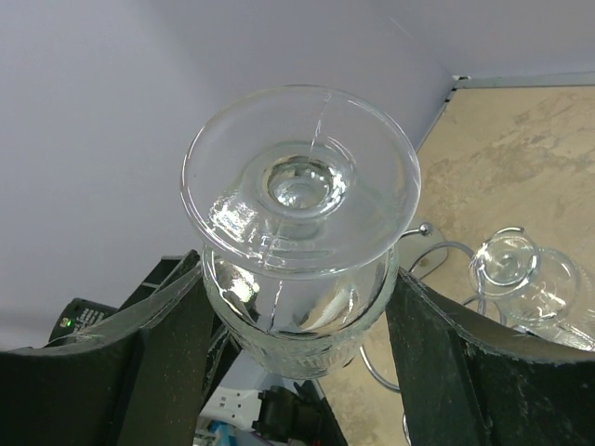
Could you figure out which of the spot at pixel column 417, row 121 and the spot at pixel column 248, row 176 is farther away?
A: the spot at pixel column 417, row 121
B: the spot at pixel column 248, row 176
A: the spot at pixel column 417, row 121
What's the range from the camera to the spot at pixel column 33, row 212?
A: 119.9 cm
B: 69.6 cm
B: 69.6 cm
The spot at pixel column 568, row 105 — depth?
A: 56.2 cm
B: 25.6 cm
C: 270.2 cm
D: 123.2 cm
A: 56.2 cm
